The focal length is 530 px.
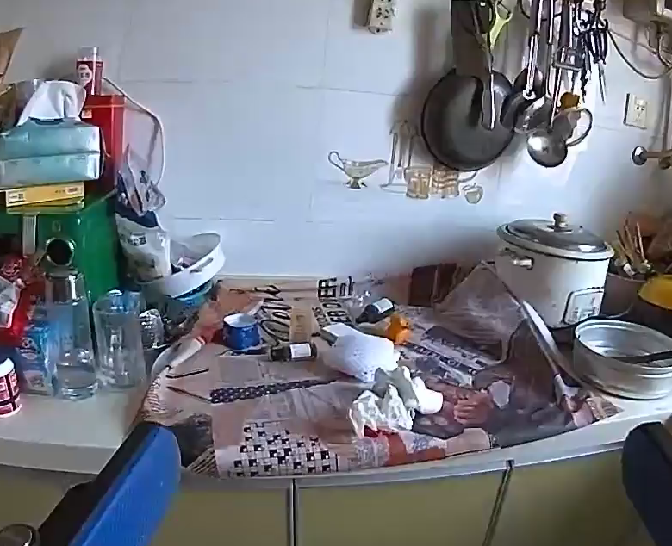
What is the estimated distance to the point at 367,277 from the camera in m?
1.173

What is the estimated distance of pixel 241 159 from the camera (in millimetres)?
1051

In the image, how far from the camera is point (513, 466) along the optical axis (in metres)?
0.729

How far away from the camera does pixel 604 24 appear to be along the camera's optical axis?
983mm

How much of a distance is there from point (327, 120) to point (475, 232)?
42.1 centimetres

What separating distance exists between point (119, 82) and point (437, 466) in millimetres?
904

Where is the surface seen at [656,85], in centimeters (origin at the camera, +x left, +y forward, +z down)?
(-80.2, 111.9, -48.7)

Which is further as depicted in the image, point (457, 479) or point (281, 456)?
point (457, 479)

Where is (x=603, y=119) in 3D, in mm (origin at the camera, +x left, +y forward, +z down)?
(-640, 1136, -379)

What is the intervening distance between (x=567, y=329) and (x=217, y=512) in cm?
70.3

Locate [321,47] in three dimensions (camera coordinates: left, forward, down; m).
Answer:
(0.037, 1.002, -0.450)

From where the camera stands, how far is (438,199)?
1143 millimetres

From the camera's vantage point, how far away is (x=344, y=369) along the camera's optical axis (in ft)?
2.670

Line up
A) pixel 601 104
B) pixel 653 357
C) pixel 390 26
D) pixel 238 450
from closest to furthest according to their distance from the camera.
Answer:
pixel 238 450 → pixel 653 357 → pixel 390 26 → pixel 601 104

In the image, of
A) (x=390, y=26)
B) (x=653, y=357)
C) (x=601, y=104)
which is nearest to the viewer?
(x=653, y=357)

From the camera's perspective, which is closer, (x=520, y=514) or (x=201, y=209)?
(x=520, y=514)

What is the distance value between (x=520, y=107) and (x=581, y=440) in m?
0.679

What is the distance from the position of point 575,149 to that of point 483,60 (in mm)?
349

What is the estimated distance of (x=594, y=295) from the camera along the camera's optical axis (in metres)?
0.942

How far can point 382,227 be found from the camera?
3.753 feet

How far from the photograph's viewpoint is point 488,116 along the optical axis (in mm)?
1006

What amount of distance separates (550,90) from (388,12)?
38.4 centimetres

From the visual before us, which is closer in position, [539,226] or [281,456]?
[281,456]
